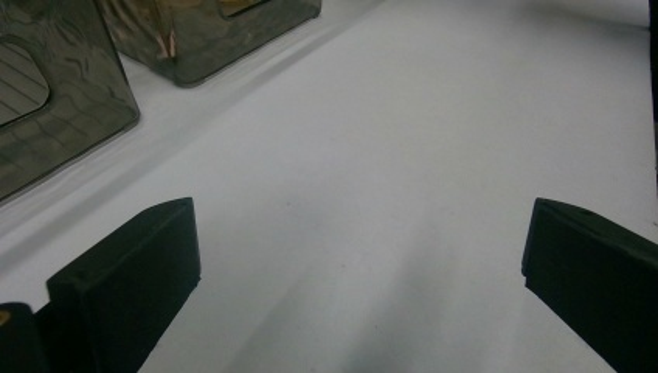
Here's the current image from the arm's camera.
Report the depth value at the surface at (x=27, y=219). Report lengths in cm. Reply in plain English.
Along the camera's viewing axis, the surface at (x=27, y=219) is 14.2 cm out.

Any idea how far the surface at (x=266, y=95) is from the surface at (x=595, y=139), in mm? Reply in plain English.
Measured in 3D, the distance from the surface at (x=266, y=95) to the surface at (x=595, y=139) is 219 mm.

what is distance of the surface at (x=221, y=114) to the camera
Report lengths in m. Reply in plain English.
The distance between the lens and the surface at (x=221, y=114) is 0.197 m.

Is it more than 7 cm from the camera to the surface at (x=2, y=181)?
Yes

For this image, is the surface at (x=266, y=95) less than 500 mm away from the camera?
Yes

